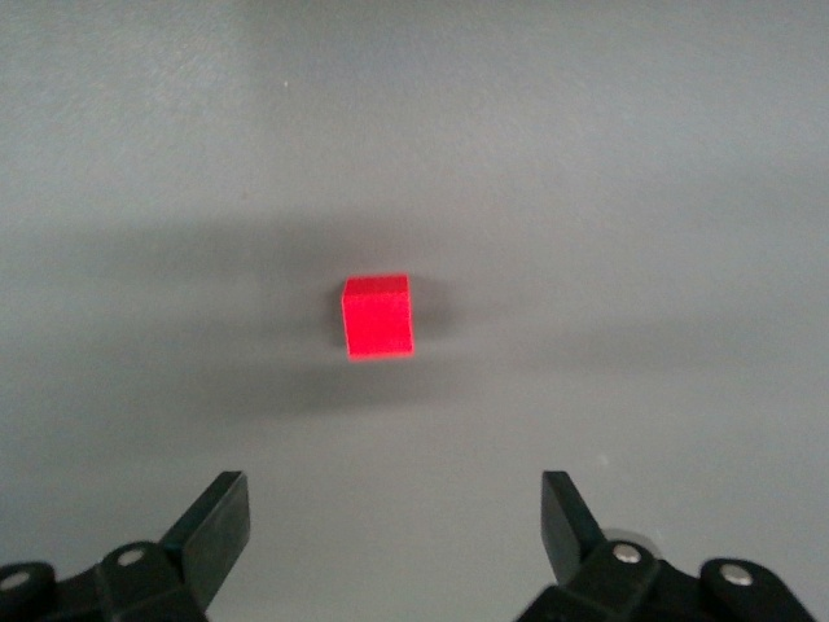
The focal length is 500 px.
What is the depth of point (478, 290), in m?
0.284
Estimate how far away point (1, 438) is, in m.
0.301
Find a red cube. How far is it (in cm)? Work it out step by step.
Pixel: (376, 301)
Edge pixels: (374, 276), (380, 356)
Apparent size = √((380 − 374)² + (356 − 276)²) = 80 px
Real size ≈ 4.3 cm
Depth = focal length × real size ÷ apparent size = 500 × 4.3 ÷ 80 = 26.9 cm
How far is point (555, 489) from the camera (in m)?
0.135
